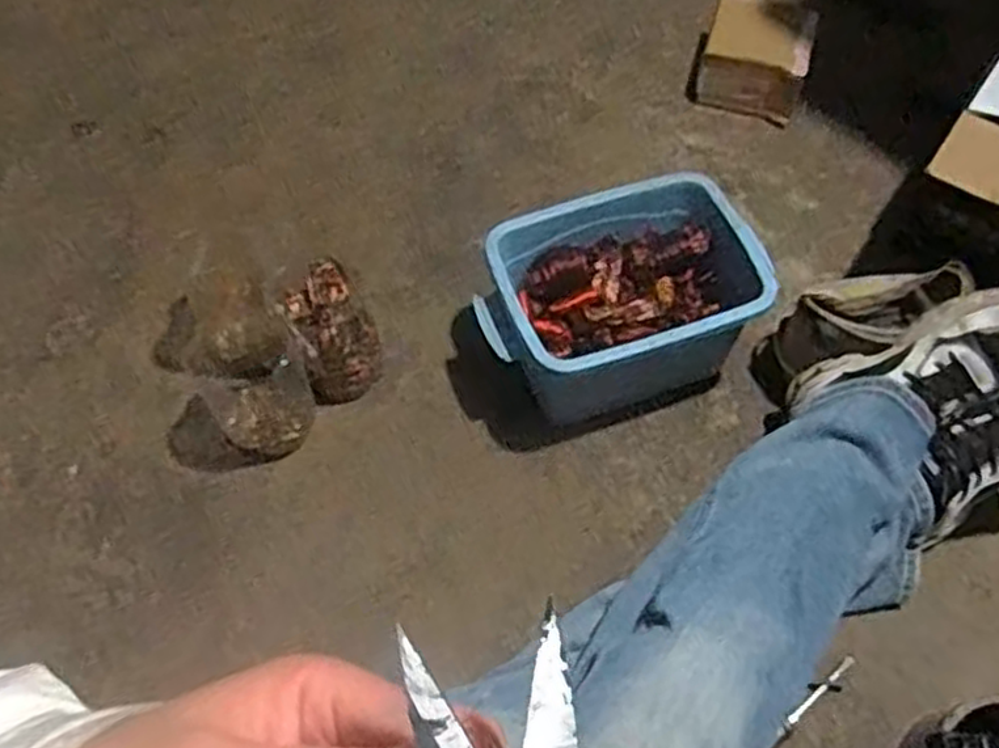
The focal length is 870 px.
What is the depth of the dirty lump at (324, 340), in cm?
95.0
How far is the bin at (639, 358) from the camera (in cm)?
91.3
